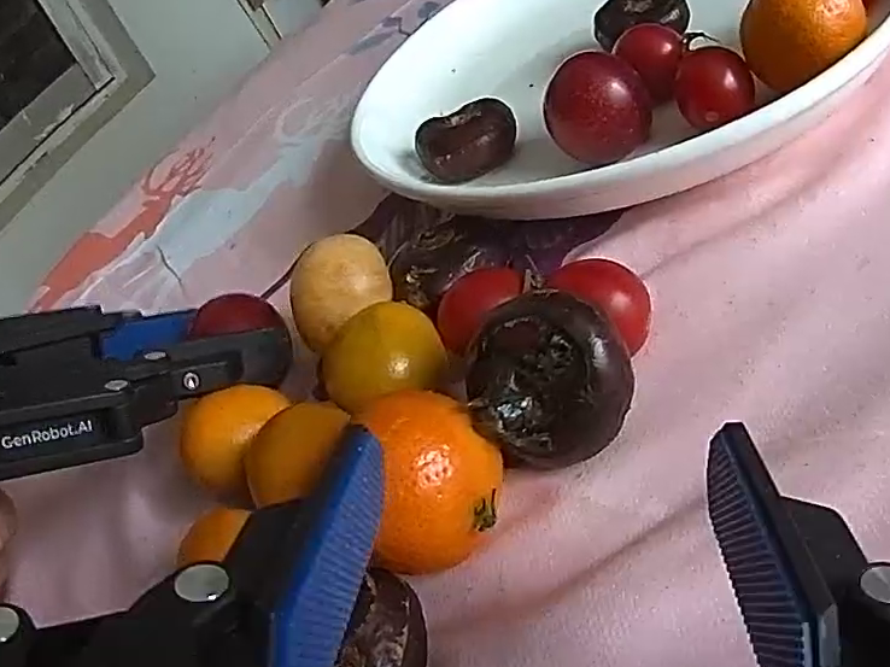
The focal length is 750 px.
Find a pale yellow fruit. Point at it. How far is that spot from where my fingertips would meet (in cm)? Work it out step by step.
Where the fingertips would meet: pixel (555, 458), depth ≈ 12.9 cm
Pale yellow fruit: pixel (339, 276), depth ≈ 23.2 cm
Forward = object depth − fingertip depth = 23.2 − 12.9 = 10.3 cm
Right of the fingertips ≈ -6.8 cm
Down from the fingertips ≈ -2.9 cm
Straight-line distance = √(forward² + right² + down²) = √(10.3² + (-6.8)² + (-2.9)²) = 12.7 cm
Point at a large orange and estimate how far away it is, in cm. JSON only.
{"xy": [439, 467], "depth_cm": 15.7}
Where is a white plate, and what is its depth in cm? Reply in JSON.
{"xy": [499, 42], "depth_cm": 39.0}
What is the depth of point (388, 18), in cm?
57.0
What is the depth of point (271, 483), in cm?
17.9
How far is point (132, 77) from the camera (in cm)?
132.3
